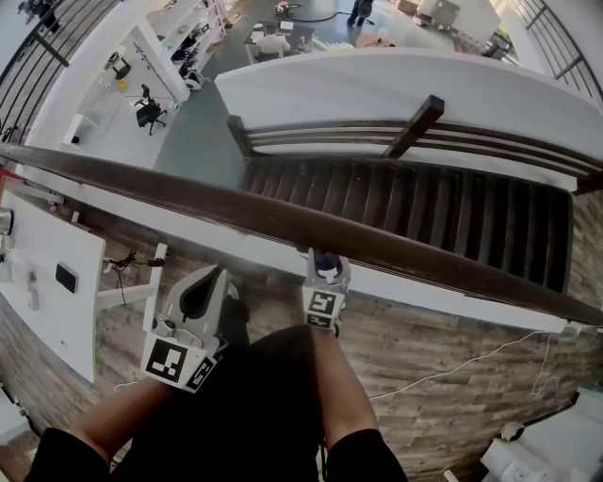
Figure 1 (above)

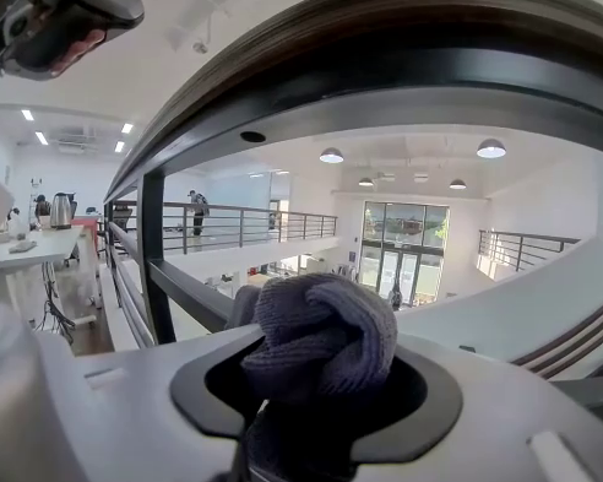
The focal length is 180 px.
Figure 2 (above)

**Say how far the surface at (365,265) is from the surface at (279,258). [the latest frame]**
around 337 centimeters

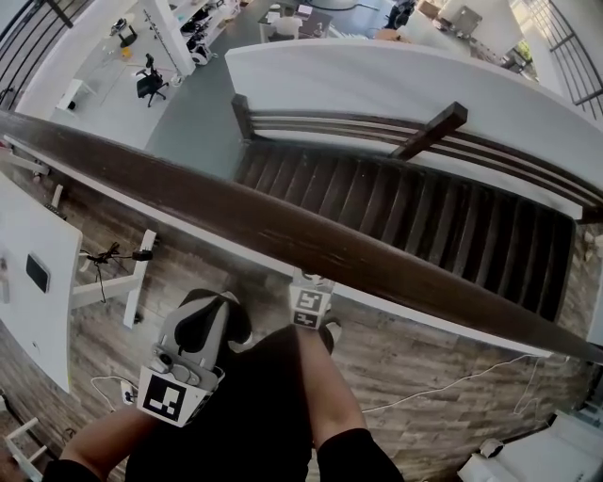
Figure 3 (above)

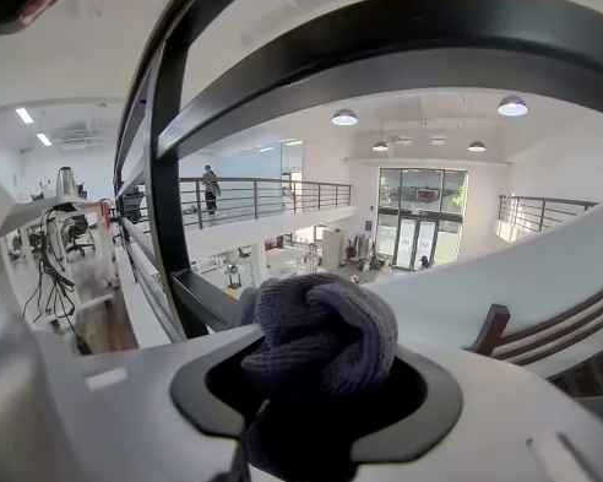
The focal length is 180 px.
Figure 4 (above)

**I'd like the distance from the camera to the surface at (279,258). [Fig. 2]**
around 369 centimeters

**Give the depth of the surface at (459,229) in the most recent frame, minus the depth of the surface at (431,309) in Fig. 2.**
323 centimeters

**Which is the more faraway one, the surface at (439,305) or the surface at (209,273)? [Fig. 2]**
the surface at (209,273)

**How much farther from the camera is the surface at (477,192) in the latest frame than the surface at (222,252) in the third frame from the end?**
88 centimeters

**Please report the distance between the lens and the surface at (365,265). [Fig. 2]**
around 581 centimeters

